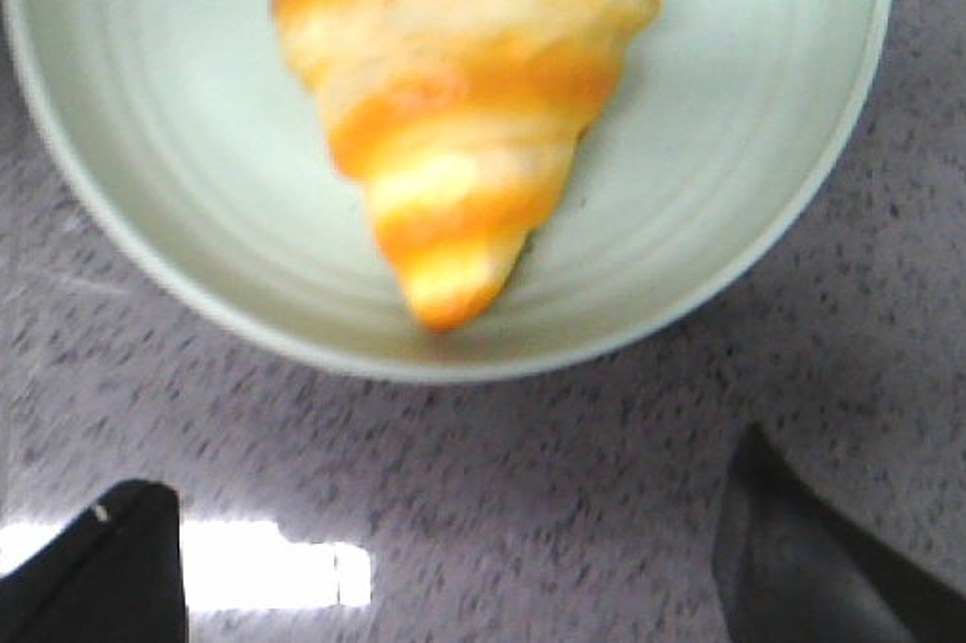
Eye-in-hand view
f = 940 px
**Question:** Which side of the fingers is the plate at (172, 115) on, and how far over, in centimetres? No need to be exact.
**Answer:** 7 cm to the left

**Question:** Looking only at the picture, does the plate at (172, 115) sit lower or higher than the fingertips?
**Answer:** higher

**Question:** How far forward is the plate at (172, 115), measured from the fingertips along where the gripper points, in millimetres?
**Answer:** 128 mm

